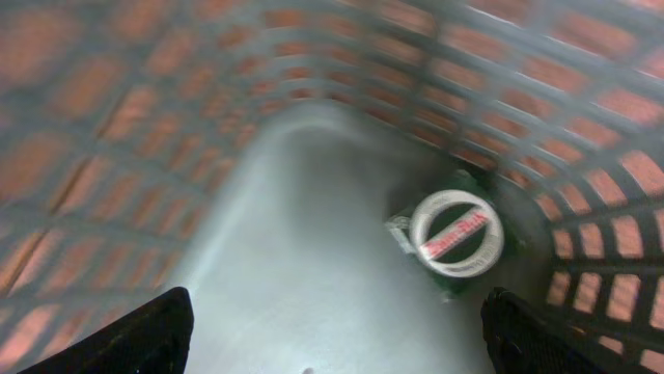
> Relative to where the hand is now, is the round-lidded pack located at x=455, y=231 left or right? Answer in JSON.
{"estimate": "right"}
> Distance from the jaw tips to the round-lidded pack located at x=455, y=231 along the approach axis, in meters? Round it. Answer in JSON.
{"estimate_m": 0.12}
